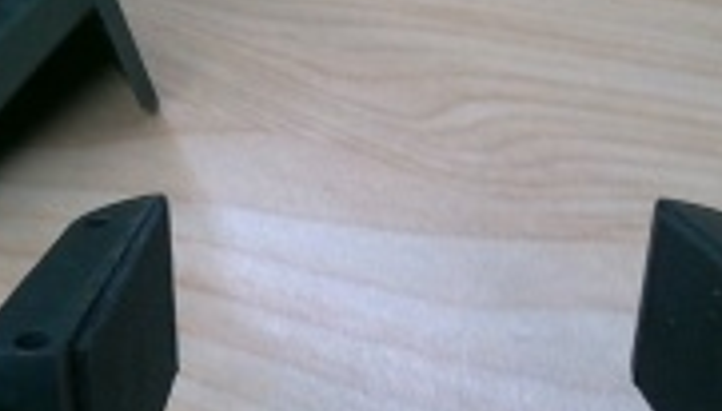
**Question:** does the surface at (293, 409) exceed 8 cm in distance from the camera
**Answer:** yes

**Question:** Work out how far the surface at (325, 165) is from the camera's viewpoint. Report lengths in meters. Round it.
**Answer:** I'd say 0.19 m.

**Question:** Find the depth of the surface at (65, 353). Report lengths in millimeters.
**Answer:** I'd estimate 66 mm.

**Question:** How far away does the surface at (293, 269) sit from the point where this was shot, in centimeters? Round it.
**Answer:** About 18 cm.

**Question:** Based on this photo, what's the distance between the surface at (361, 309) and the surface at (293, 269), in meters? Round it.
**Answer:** Around 0.02 m.

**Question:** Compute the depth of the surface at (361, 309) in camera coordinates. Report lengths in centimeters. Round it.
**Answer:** I'd estimate 17 cm.

